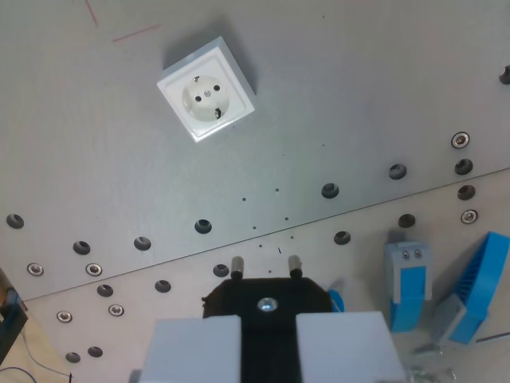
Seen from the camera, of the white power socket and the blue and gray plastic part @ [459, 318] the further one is the blue and gray plastic part.
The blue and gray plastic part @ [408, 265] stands 4.2 cm high.
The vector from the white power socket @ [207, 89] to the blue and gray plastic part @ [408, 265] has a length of 26.8 cm.
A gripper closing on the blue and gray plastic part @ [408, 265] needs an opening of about 4.6 cm.
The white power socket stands 5.2 cm high.
